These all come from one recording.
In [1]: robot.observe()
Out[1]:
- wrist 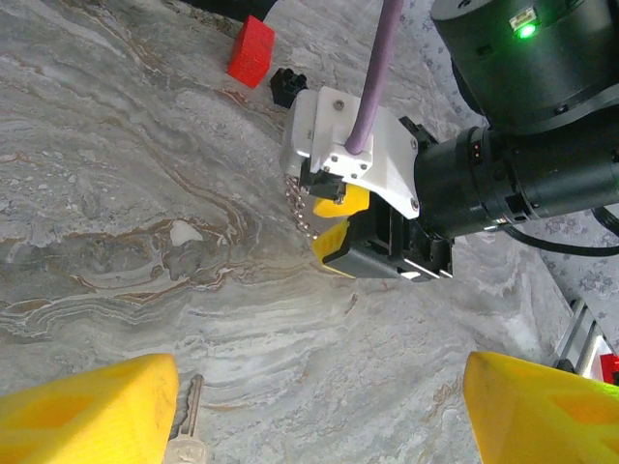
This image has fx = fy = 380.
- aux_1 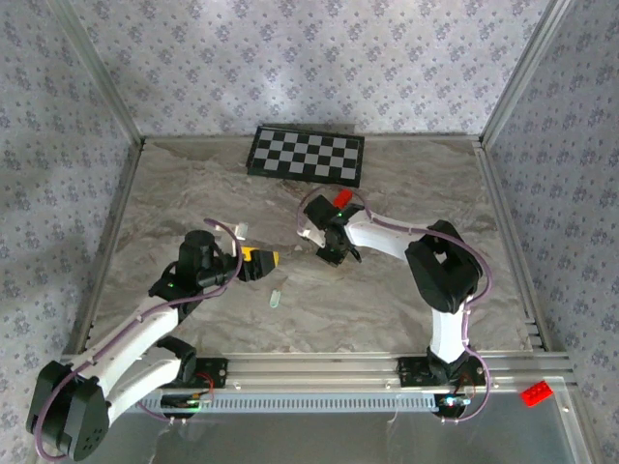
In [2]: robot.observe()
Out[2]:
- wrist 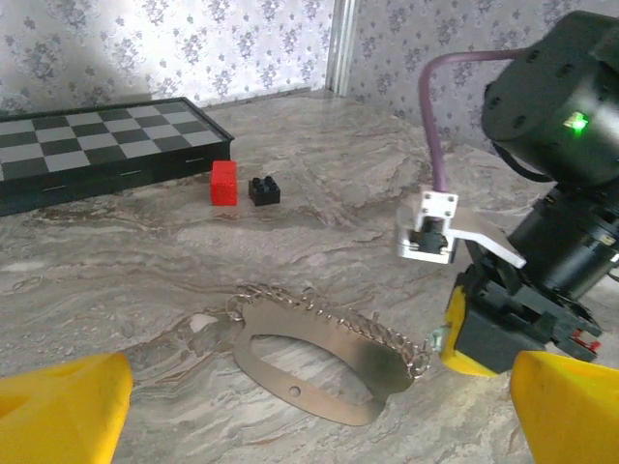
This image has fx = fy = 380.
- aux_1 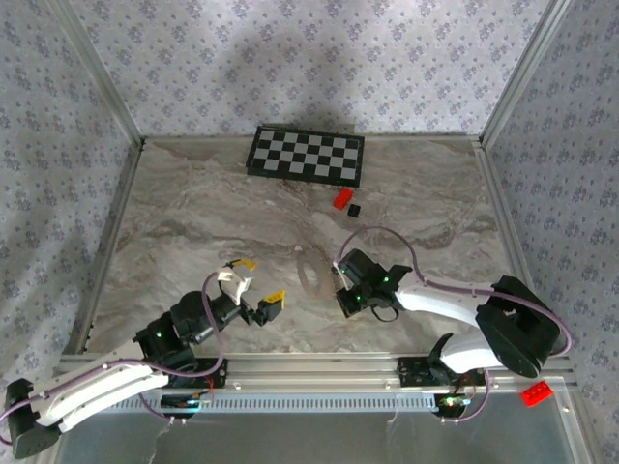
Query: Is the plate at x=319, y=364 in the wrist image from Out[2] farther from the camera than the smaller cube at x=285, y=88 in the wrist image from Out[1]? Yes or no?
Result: No
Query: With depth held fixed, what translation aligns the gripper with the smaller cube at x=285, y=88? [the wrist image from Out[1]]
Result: Left 3.3 cm, up 4.0 cm
